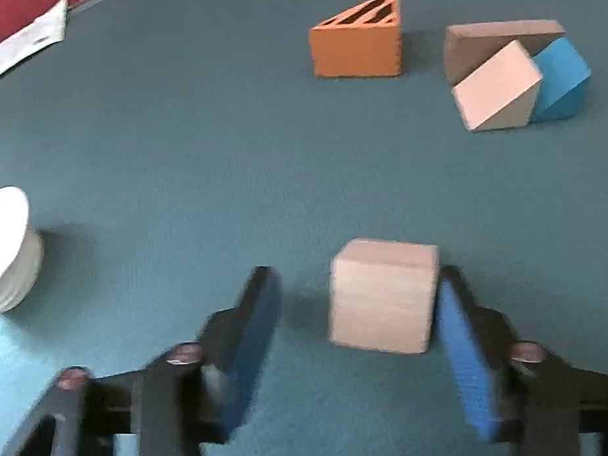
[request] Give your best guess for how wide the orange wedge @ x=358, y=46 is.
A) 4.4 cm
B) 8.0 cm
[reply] A
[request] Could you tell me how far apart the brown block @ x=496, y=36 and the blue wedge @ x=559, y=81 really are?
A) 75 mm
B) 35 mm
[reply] B
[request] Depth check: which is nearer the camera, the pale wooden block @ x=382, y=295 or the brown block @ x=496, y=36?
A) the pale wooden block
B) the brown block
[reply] A
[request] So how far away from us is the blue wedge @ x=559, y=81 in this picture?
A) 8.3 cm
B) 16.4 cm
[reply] B
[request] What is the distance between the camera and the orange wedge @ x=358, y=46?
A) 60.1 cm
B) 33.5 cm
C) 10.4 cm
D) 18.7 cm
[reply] D
